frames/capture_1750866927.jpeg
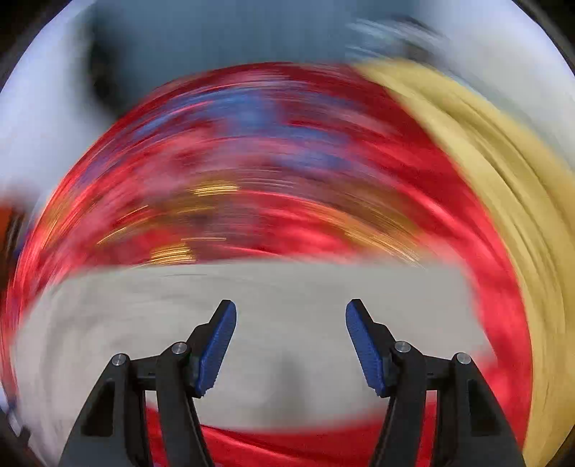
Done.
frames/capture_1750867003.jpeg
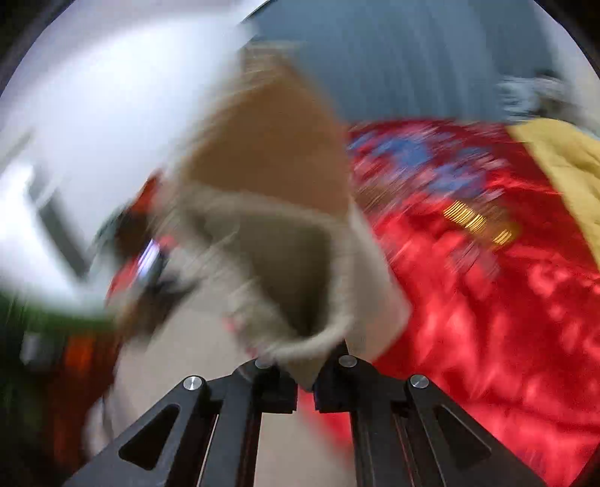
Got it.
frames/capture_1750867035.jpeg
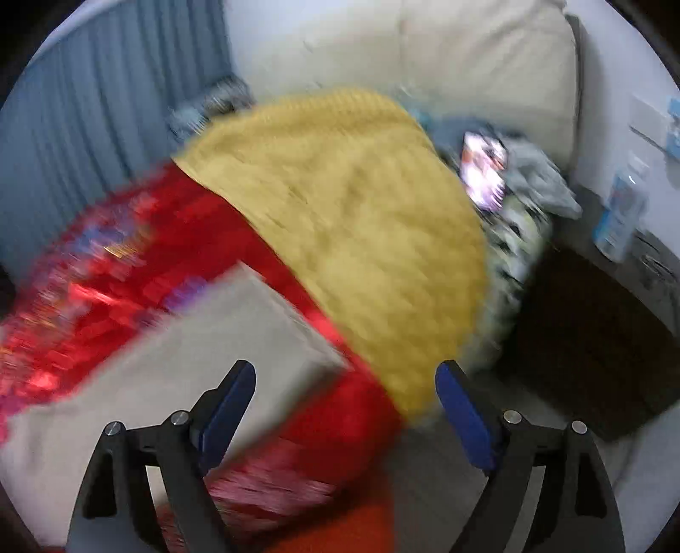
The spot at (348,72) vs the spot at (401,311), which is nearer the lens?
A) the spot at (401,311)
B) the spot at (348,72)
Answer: A
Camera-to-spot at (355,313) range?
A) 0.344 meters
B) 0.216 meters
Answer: B
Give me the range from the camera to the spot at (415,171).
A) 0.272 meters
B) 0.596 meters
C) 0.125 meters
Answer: A
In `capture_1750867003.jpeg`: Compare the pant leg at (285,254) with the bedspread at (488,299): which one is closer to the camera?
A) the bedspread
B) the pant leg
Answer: B
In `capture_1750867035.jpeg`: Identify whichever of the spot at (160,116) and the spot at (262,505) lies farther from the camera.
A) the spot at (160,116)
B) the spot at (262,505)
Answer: A
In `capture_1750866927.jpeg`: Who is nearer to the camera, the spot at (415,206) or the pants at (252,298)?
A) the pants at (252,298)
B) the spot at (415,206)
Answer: A
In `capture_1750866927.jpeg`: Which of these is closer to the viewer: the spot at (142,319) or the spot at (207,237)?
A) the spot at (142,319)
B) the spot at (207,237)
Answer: A
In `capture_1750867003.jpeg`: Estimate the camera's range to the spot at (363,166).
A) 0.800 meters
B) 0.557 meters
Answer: B
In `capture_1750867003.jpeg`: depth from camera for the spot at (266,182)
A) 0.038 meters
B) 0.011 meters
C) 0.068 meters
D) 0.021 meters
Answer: C
